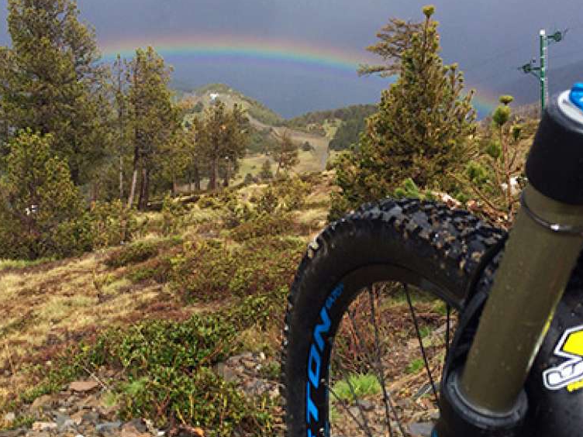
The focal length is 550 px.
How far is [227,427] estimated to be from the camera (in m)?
4.09

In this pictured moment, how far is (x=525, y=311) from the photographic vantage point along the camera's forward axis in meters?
0.94

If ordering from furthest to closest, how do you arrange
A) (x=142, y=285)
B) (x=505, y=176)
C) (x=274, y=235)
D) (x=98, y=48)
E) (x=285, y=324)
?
1. (x=98, y=48)
2. (x=274, y=235)
3. (x=142, y=285)
4. (x=505, y=176)
5. (x=285, y=324)

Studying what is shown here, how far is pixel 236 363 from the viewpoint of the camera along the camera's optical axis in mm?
5597

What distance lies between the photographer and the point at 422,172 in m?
11.8

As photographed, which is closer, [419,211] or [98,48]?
[419,211]

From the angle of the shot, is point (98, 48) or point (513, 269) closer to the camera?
point (513, 269)

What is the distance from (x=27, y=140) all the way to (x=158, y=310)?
13579 mm

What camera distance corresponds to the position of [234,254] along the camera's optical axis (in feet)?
42.7

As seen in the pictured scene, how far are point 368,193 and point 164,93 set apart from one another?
968 inches

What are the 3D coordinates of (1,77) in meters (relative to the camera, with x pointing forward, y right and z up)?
(28.84, -15.53, 7.53)

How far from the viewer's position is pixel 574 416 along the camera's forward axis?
1063 millimetres

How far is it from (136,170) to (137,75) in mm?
5912

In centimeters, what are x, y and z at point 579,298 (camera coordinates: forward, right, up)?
(114, 59, -17)

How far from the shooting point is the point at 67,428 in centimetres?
454

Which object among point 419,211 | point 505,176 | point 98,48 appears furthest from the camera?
point 98,48

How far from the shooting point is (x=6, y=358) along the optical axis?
769cm

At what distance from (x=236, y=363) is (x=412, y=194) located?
2.49m

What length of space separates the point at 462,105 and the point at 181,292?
7.17 m

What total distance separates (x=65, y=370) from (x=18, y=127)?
1068 inches

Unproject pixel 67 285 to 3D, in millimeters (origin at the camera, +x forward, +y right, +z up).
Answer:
(13298, -5604, -1679)

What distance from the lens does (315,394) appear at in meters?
2.09

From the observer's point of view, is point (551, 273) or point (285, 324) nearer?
point (551, 273)
